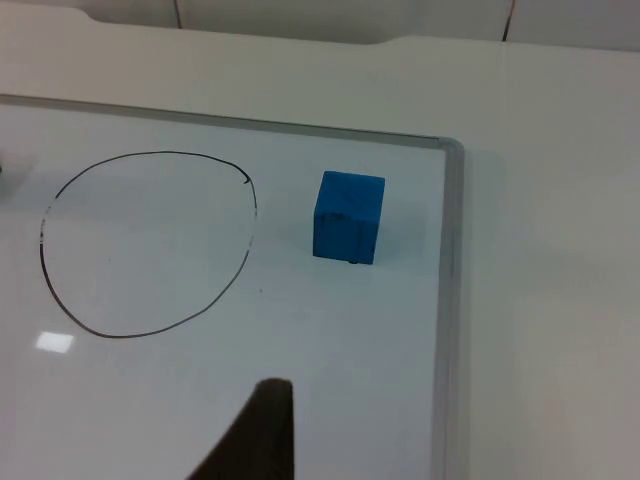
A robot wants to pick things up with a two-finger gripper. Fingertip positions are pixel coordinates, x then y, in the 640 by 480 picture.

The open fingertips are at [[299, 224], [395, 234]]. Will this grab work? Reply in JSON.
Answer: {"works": true}

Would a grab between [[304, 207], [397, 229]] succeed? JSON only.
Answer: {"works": true}

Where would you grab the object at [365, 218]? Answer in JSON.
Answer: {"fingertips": [[305, 216], [393, 228]]}

